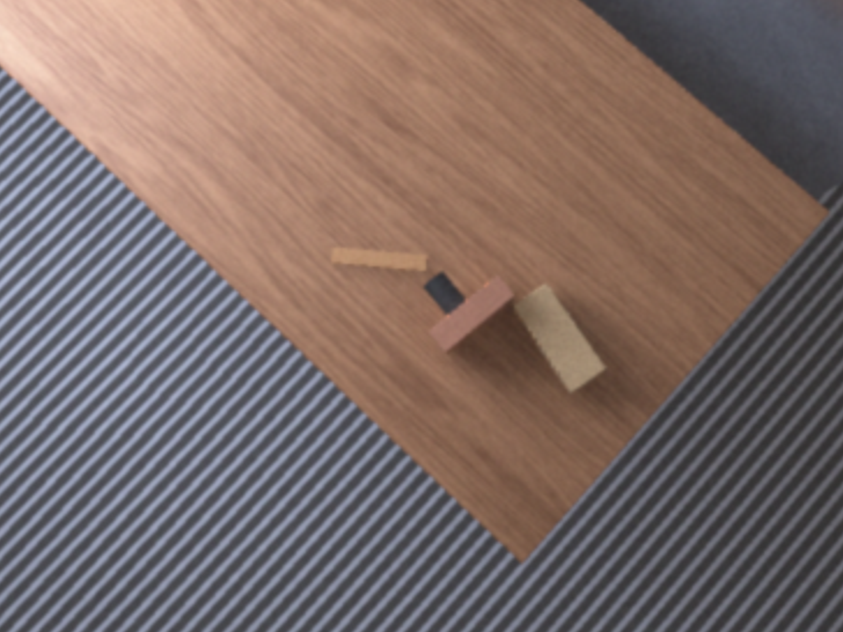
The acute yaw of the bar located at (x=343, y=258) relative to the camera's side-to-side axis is 6 deg.
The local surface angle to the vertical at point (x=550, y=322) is 90 deg.
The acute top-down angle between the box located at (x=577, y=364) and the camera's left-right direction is 56 deg.
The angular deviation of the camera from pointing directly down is 7 deg.
